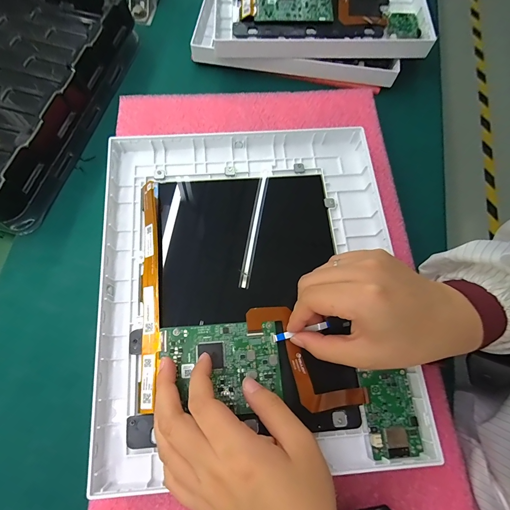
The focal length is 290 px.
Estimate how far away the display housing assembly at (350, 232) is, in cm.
25.7
